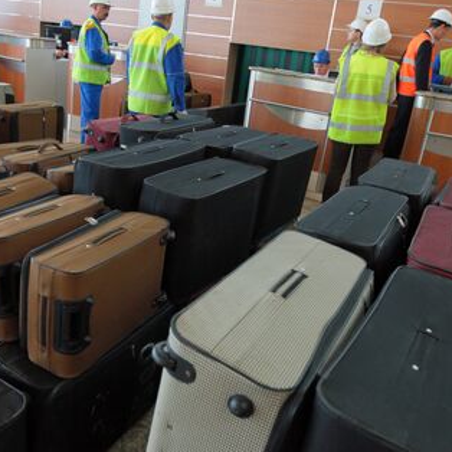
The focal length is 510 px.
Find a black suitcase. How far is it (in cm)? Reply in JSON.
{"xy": [205, 220], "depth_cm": 227.3}
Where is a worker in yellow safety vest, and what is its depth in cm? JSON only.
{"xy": [360, 105], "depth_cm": 424.6}
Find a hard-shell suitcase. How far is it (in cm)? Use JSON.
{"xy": [91, 291], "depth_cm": 180.0}
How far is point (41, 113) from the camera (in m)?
3.64
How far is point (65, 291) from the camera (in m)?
1.74
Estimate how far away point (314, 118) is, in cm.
500.6
